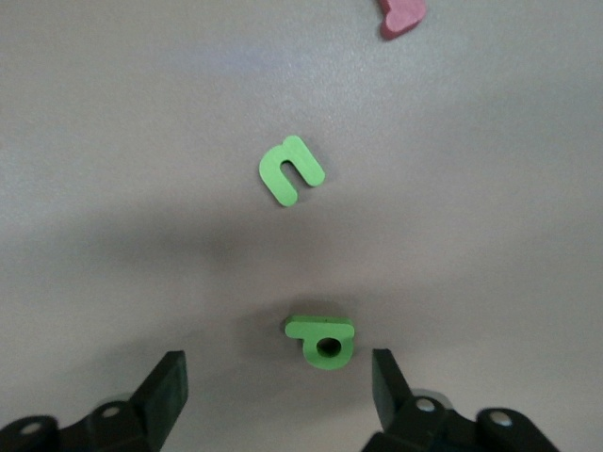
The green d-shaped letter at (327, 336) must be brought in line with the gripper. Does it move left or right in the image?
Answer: left
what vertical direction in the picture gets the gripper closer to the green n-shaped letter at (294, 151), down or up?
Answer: up
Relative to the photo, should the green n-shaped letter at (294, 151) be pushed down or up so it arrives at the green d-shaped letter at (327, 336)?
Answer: down
